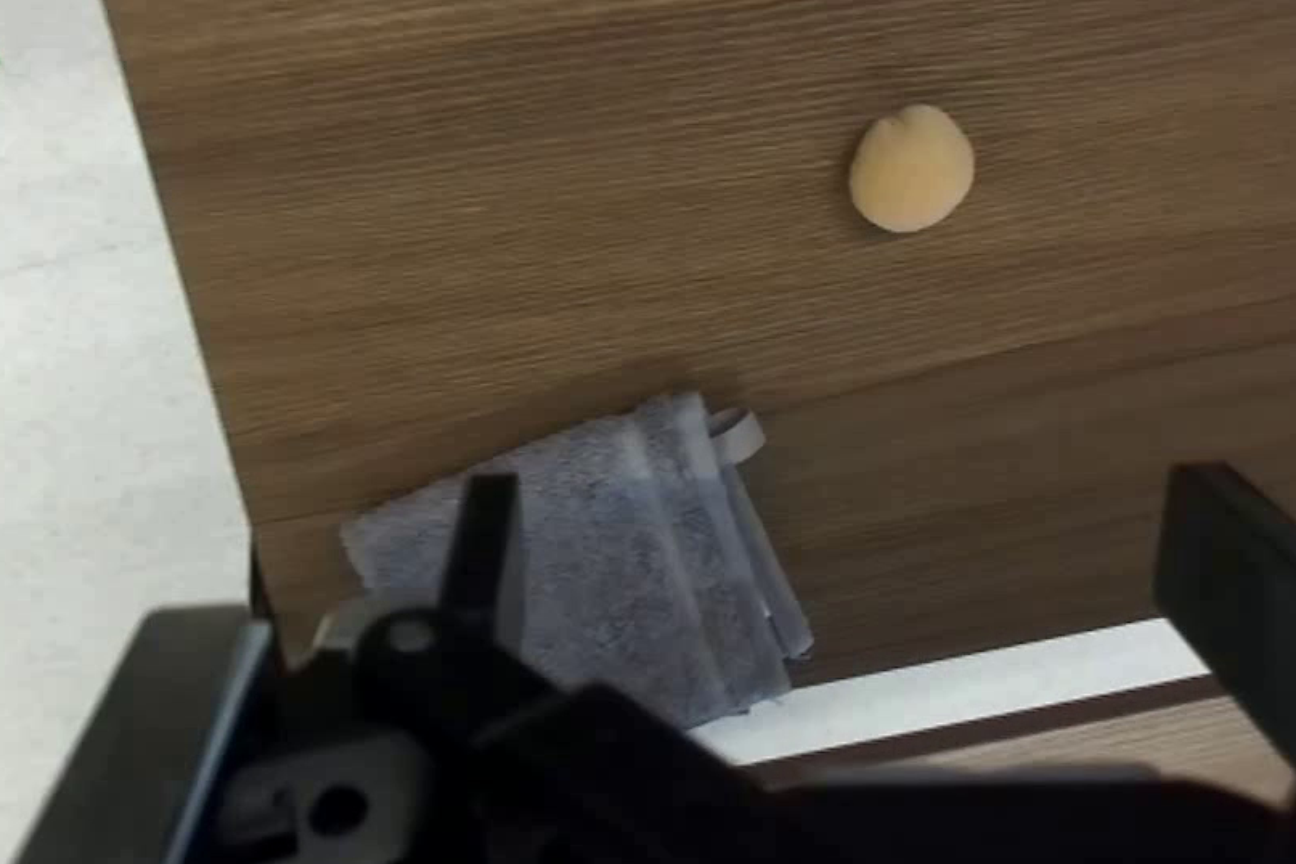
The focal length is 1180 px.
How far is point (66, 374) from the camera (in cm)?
130.4
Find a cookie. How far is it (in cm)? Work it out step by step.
Position in the image: (912, 169)
Endpoints: (847, 169), (975, 169)
Size in pixels = 975 − 847 = 128 px
Real size ≈ 5.6 cm
Distance = focal length × real size / size in pixels = 1180 × 5.6 / 128 = 51.6 cm
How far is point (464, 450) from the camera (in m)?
0.563
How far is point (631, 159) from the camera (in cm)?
52.8
